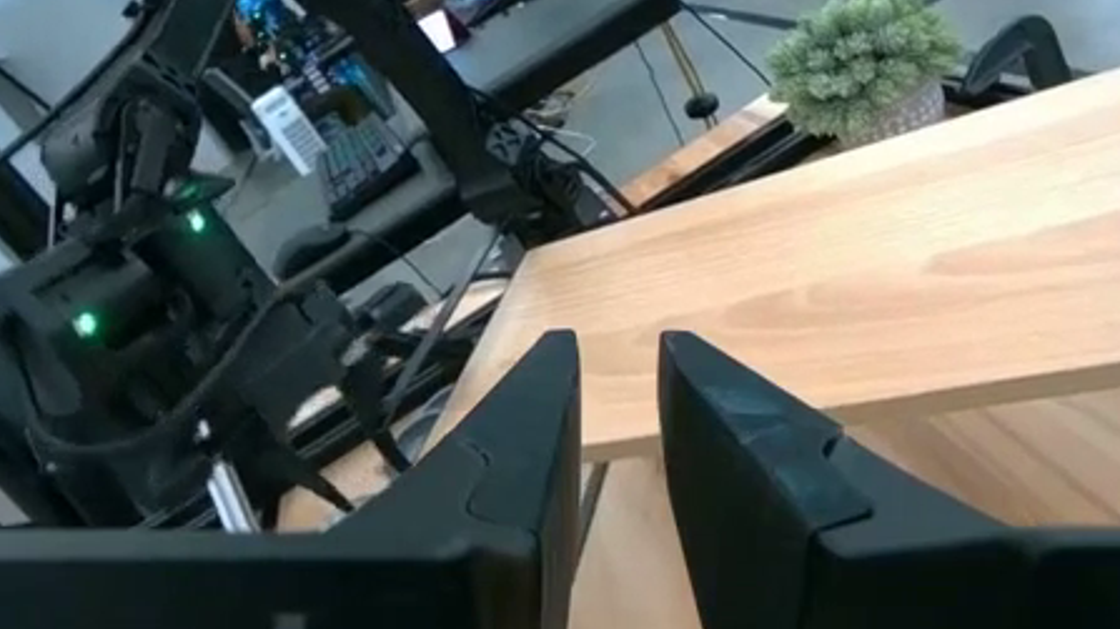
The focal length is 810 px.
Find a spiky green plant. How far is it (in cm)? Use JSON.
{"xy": [875, 41], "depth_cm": 64.5}
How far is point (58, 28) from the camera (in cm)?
474.3
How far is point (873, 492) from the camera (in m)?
0.06
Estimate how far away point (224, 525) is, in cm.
69.4
